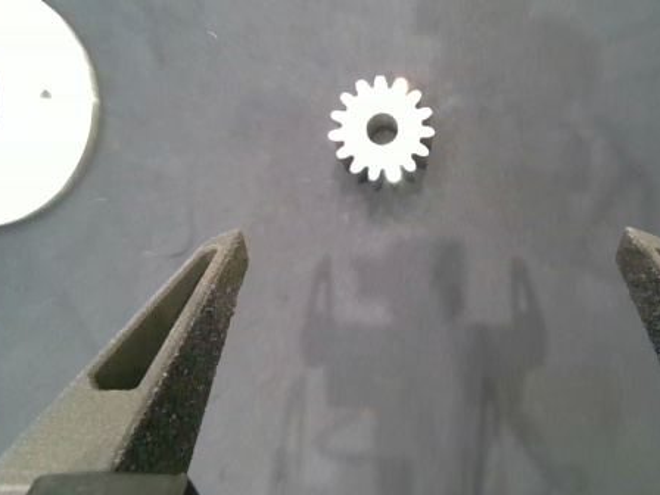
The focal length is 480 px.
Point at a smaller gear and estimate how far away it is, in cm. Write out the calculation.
Pixel: (383, 133)
Opposite edges: (351, 94), (416, 166)
Apparent span = √((416 − 351)² + (166 − 94)²) = 97 px
Actual span ≈ 4.6 cm
Distance = focal length × actual span ÷ apparent span = 480 × 4.6 ÷ 97 = 22.8 cm
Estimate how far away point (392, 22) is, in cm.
25.6
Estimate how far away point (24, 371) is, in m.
0.28
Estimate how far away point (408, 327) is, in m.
0.26
